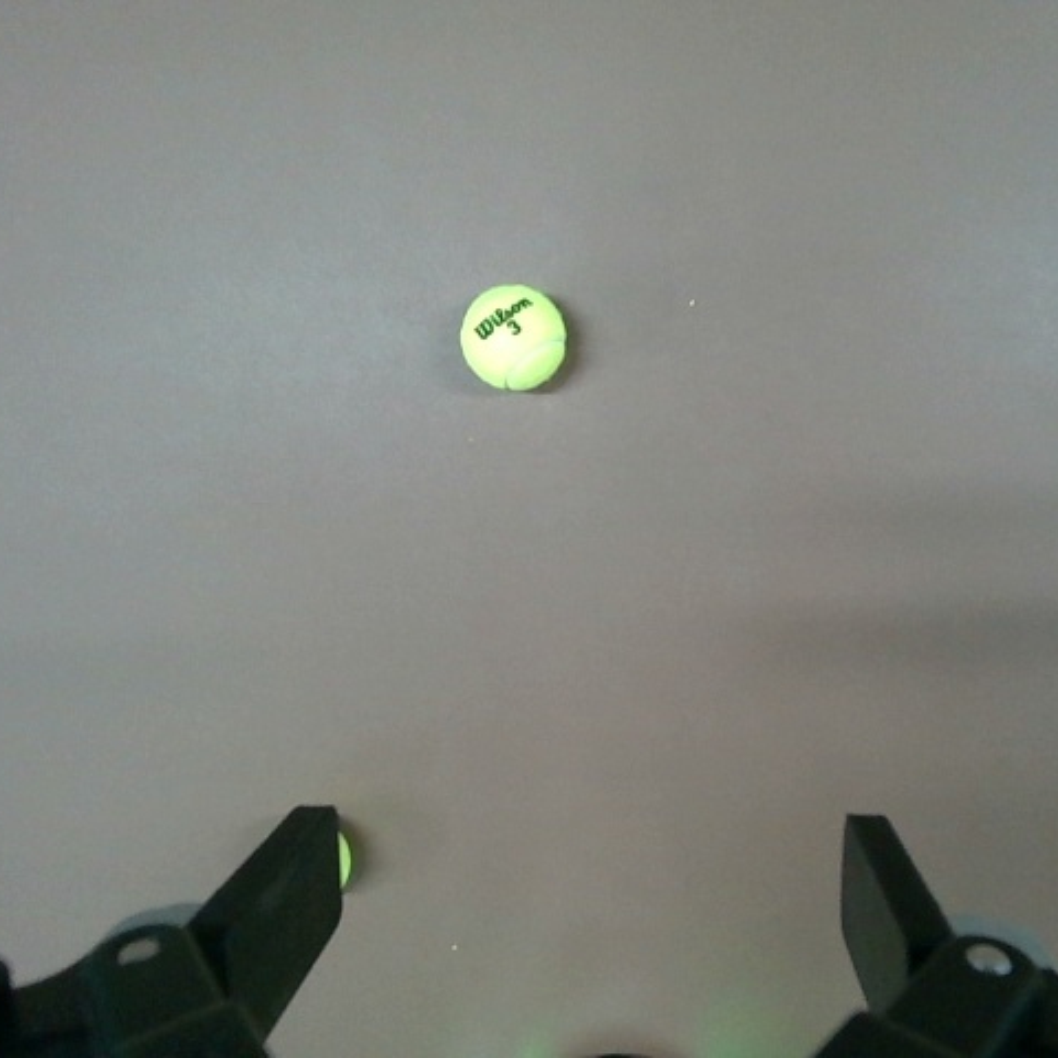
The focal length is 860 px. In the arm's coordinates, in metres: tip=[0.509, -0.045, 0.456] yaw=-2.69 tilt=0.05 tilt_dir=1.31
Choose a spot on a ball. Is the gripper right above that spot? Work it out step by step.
Ball: pixel (514, 329)
Spot straight below the gripper: (652, 545)
Offset right in the image ~ -0.083 m
Offset up in the image ~ 0.148 m
Image right, in the arm's axes = (cos(yaw), sin(yaw)) = (cos(-2.69), sin(-2.69)) = (-0.900, -0.436)
Image up, in the arm's axes = (-sin(yaw), cos(yaw)) = (0.436, -0.900)
Move = offset right * image right + offset up * image up = -0.083 * (-0.900, -0.436) + 0.148 * (0.436, -0.900) = (0.139, -0.097) m
New position = tip + move = (0.509, -0.045) + (0.139, -0.097) = (0.648, -0.142) m
Distance to move = sqrt(0.139**2 + (-0.097)**2) = 0.169 m
Lined up (within 0.02 m)? 0.169 >= 0.02, so no
